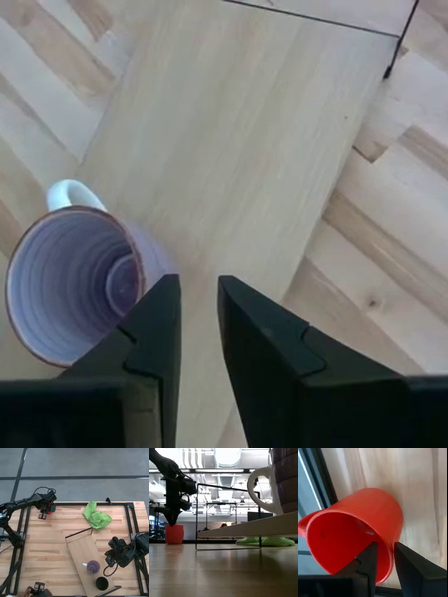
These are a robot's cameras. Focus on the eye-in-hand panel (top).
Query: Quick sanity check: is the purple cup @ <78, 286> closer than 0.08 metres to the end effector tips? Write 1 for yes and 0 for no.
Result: 0
